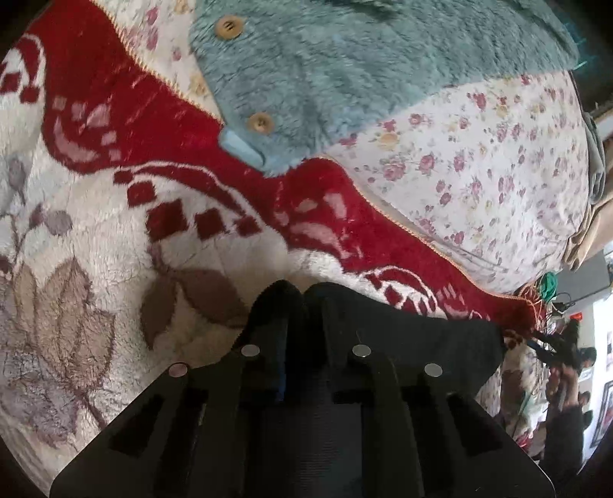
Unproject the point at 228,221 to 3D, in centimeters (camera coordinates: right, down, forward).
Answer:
(-5.4, -2.1, 16.4)

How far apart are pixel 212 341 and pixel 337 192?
174mm

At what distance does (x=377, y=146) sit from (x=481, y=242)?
0.968 feet

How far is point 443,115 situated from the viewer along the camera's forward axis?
229mm

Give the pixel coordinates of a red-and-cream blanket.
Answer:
(95, 249)

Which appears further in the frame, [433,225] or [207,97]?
[433,225]

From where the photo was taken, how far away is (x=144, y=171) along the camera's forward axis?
0.144 m

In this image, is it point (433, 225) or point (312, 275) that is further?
point (433, 225)

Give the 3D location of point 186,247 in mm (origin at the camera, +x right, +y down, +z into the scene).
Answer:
(-76, -2, 139)

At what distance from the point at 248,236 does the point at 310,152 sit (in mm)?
120

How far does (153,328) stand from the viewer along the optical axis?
10.9cm

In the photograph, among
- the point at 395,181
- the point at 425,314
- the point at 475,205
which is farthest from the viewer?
the point at 475,205

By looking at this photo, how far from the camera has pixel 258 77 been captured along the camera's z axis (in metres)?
0.180

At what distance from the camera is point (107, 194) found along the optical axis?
0.121 metres

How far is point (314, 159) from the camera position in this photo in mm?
248

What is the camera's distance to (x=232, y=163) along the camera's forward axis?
199 millimetres

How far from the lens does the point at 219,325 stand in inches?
5.09

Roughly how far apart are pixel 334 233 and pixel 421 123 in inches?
7.46
